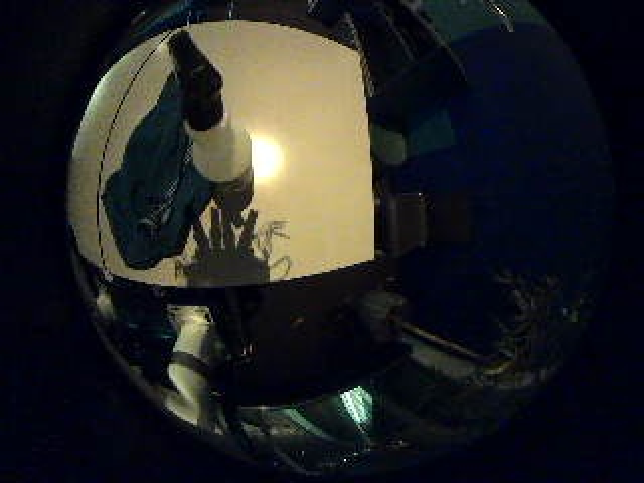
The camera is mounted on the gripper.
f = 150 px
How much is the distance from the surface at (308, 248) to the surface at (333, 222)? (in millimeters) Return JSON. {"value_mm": 88}
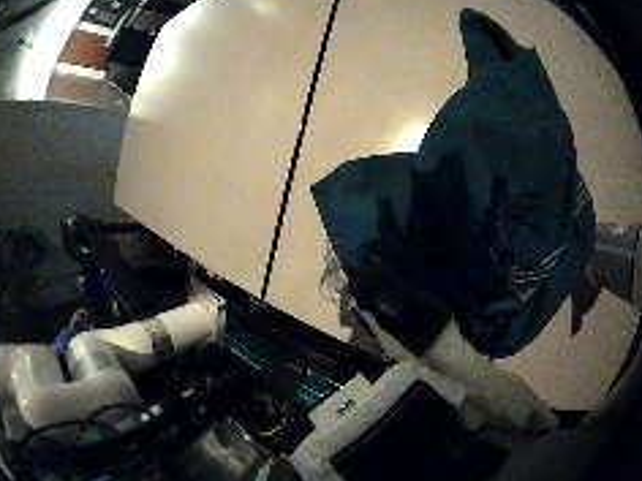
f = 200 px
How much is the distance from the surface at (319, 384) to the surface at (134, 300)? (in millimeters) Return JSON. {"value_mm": 522}
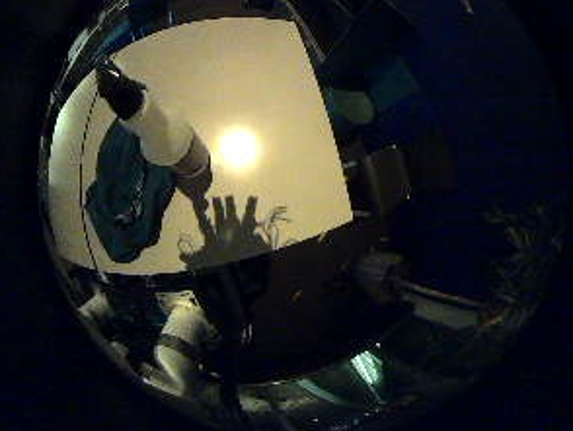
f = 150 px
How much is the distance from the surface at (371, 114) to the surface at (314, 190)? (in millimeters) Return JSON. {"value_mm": 1096}
